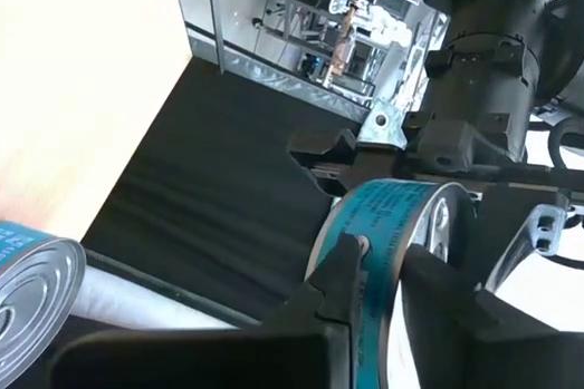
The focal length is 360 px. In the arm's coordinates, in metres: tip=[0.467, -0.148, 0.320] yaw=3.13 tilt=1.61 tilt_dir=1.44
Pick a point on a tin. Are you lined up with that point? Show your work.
Tin: at (36, 260)
Going straight down, the gripper lands: left of the picture
Offset right in the picture ≈ -0.096 m, ignoring height (the point only appears right of the landing spot because of the viewpoint)
Offset up in the picture ≈ -0.052 m
Picture right, in the arm's axes = (cos(yaw), sin(yaw)) = (cos(3.13), sin(3.13)) = (-1.000, 0.012)
Picture up, in the arm's axes = (-sin(yaw), cos(yaw)) = (-0.012, -1.000)
Move = offset right × picture right + offset up × picture up = -0.096 × (-1.000, 0.012) + (-0.052) × (-0.012, -1.000) = (0.097, 0.051) m
Target = tip + move = (0.467, -0.148) + (0.097, 0.051) = (0.564, -0.097) m
Length of the move = √(0.097² + 0.051²) = 0.110 m
Lined up (within 0.02 m)? 0.110 ≥ 0.02, so no
